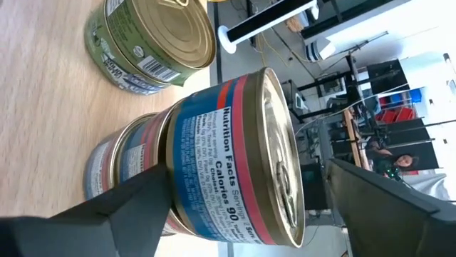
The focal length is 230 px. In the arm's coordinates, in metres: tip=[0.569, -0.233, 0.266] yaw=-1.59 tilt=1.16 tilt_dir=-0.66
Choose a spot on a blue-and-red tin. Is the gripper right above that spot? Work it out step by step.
Blue-and-red tin: pixel (235, 158)
Where the gripper would land: (254, 167)
Offset right in the picture ≈ -0.024 m
Offset up in the picture ≈ -0.003 m
Picture right, in the arm's axes = (cos(yaw), sin(yaw)) = (cos(-1.59), sin(-1.59)) = (-0.019, -1.000)
Picture up, in the arm's axes = (-sin(yaw), cos(yaw)) = (1.000, -0.019)
Move = offset right × picture right + offset up × picture up = -0.024 × (-0.019, -1.000) + (-0.003) × (1.000, -0.019) = (-0.003, 0.024) m
Target = tip + move = (0.569, -0.233) + (-0.003, 0.024) = (0.566, -0.209) m
Distance to move = √((-0.003)² + 0.024²) = 0.024 m
Lined up (within 0.02 m)? 0.024 ≥ 0.02, so no
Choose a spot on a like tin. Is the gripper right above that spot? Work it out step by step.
Like tin: pixel (121, 168)
Where the gripper would land: (254, 167)
Offset right in the picture ≈ -0.026 m
Offset up in the picture ≈ 0.005 m
Picture right, in the arm's axes = (cos(yaw), sin(yaw)) = (cos(-1.59), sin(-1.59)) = (-0.019, -1.000)
Picture up, in the arm's axes = (-sin(yaw), cos(yaw)) = (1.000, -0.019)
Move = offset right × picture right + offset up × picture up = -0.026 × (-0.019, -1.000) + 0.005 × (1.000, -0.019) = (0.005, 0.026) m
Target = tip + move = (0.569, -0.233) + (0.005, 0.026) = (0.574, -0.207) m
Distance to move = √(0.005² + 0.026²) = 0.026 m
Lined up (within 0.02 m)? 0.026 ≥ 0.02, so no
